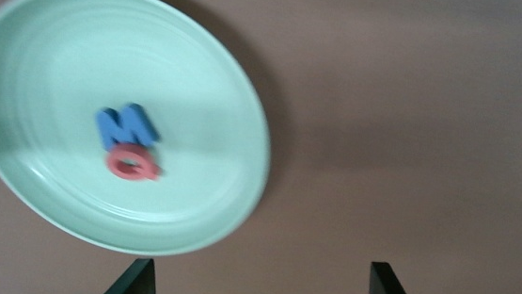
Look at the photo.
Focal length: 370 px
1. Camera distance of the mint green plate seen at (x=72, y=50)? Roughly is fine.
About 0.24 m
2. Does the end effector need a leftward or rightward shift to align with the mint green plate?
Left
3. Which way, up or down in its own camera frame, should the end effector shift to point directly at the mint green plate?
Up
